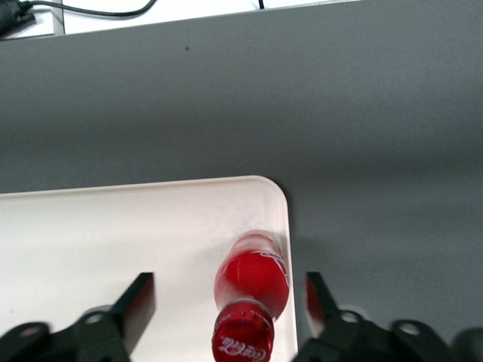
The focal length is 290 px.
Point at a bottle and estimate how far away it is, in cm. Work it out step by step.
Position in the image: (252, 278)
Opposite edges: (214, 295), (287, 298)
Span in pixels = sqrt((287 - 214)^2 + (298 - 295)^2) = 73 px
Physical span ≈ 4.7 cm
Depth = focal length * physical span / span in pixels = 290 * 4.7 / 73 = 18.7 cm
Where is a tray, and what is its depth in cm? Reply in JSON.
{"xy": [76, 245], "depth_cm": 30.5}
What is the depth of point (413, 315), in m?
0.291
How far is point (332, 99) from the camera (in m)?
0.304
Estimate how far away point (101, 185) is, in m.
0.307
